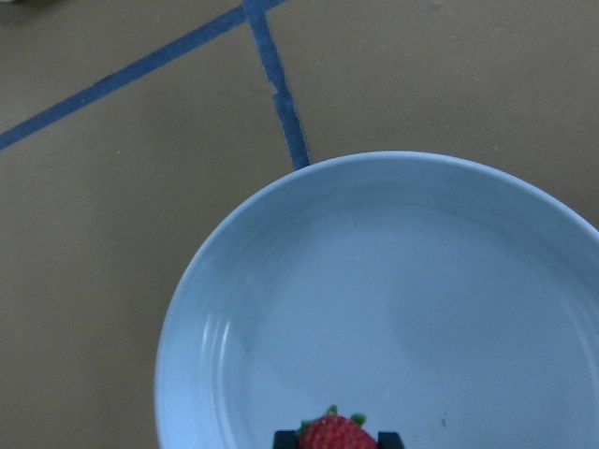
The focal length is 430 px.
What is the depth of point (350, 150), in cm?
20.1
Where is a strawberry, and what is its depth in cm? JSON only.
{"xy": [333, 430], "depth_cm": 14.4}
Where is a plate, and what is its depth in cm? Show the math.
Position in the image: (415, 290)
Endpoints: (377, 152), (377, 431)
Size in the image = 431 - 152 = 279 px
Physical size ≈ 12.0 cm
Depth = focal length · physical size / size in the image = 430 · 12.0 / 279 = 18.5 cm
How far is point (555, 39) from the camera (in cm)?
17.7
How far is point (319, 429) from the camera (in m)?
0.144
